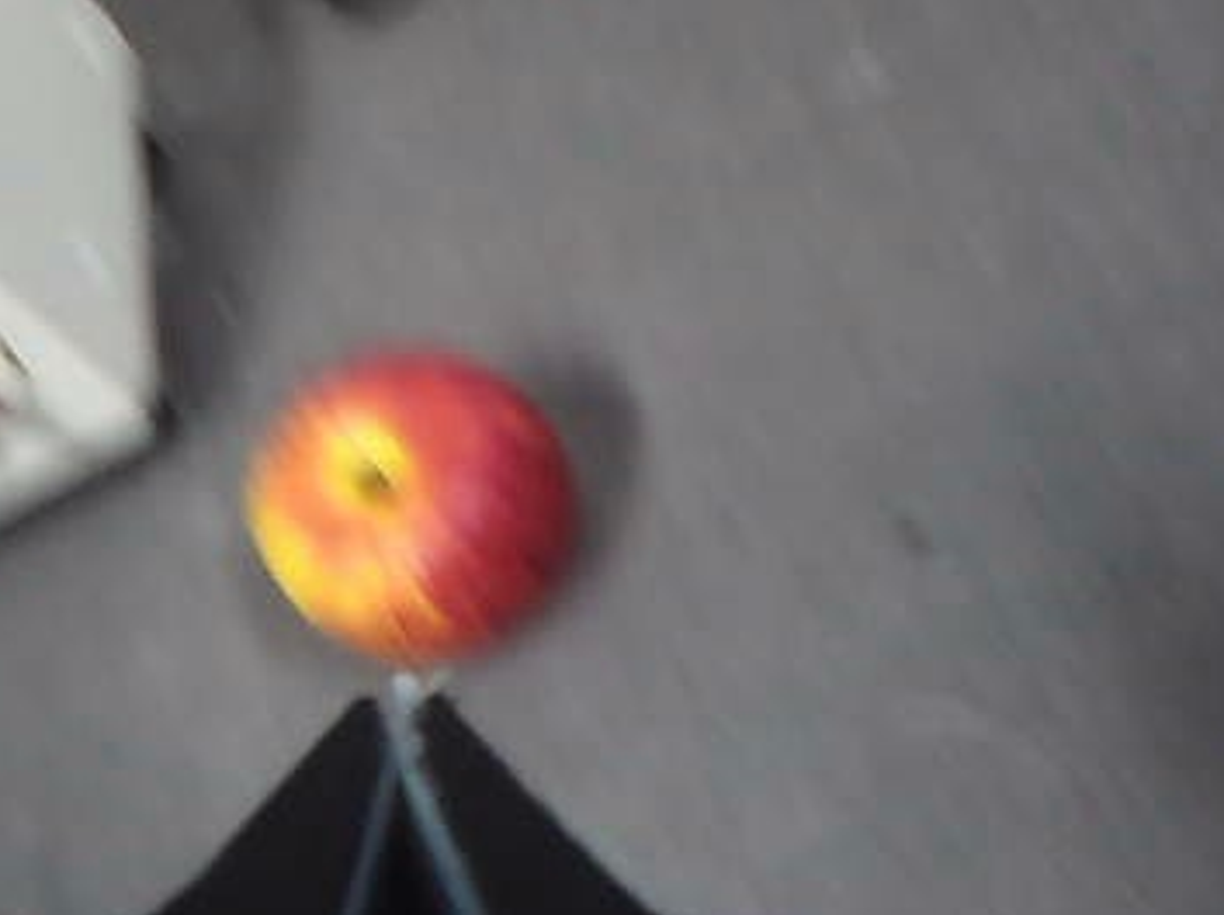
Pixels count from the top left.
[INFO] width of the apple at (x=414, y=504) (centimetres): 7
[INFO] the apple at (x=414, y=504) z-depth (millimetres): 352
